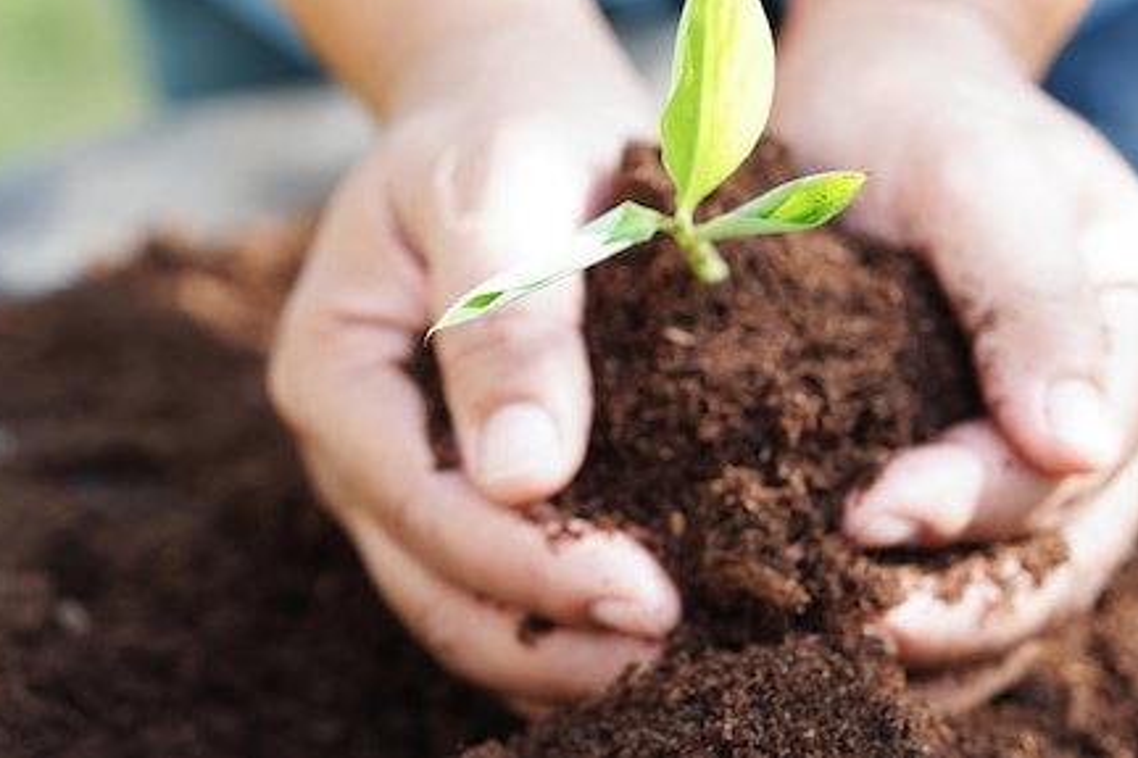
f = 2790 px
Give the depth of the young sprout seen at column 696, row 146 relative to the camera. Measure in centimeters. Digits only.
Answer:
45.8
